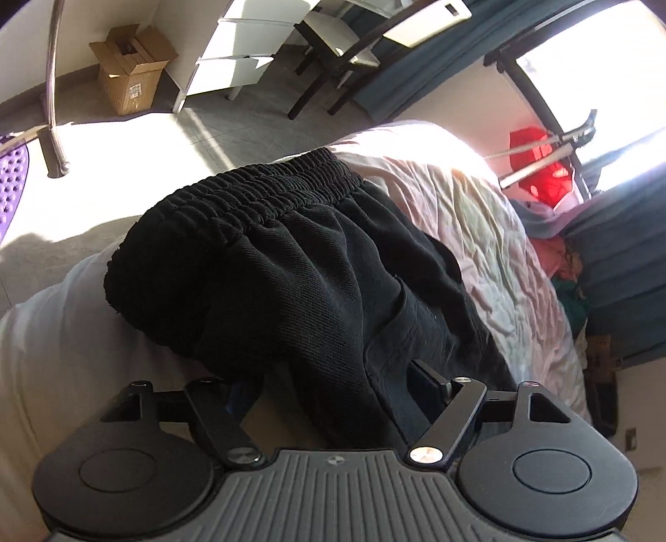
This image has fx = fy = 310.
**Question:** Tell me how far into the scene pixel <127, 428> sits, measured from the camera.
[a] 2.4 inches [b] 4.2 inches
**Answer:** a

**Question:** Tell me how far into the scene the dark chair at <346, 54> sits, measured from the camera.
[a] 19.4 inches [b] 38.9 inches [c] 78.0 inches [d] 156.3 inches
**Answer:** b

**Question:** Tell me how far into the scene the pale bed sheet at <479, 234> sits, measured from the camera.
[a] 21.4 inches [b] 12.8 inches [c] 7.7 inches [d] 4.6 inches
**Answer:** a

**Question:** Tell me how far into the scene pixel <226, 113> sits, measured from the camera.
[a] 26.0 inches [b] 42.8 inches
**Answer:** b

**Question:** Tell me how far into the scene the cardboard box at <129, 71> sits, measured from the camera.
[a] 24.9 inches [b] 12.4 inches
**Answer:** a

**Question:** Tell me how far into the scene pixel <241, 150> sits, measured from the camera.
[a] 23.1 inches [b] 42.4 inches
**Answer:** b

